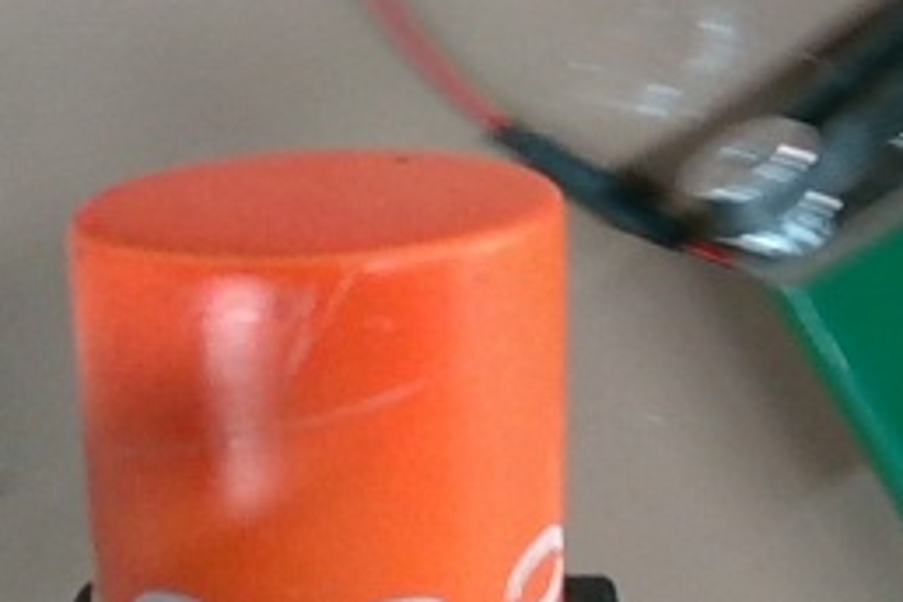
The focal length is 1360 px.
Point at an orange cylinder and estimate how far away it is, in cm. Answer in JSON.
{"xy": [320, 330], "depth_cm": 10.8}
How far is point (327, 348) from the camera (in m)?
0.109
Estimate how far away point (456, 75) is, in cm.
34.2
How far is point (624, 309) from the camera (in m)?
0.365
